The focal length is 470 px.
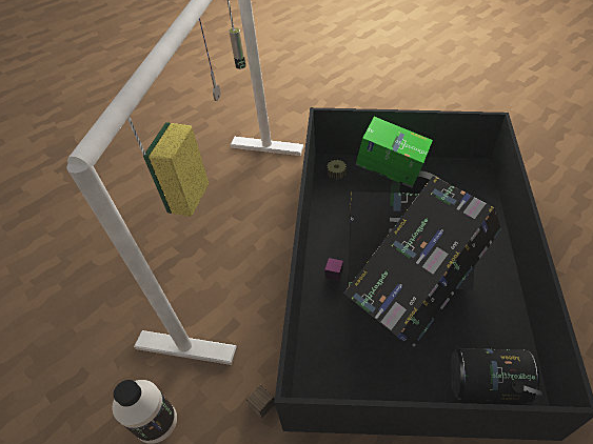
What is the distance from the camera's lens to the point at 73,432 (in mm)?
696

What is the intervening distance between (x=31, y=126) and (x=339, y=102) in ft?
2.38

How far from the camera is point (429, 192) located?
0.67 meters

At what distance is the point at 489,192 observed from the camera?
3.079 feet

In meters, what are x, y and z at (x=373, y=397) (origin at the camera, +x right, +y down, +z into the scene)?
(0.116, 0.263, 0.686)

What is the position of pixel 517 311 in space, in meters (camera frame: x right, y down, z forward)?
(0.375, 0.152, 0.756)

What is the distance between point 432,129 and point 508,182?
190mm

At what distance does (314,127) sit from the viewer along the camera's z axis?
39.06 inches

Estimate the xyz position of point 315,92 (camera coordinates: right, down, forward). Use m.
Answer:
(0.051, -0.329, 1.203)

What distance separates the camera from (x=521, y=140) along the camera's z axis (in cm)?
103.8

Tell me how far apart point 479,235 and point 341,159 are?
1.517 ft

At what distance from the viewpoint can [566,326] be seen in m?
0.61

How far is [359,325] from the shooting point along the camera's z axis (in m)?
0.77

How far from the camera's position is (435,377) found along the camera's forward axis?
697mm

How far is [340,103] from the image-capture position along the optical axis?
1.17m
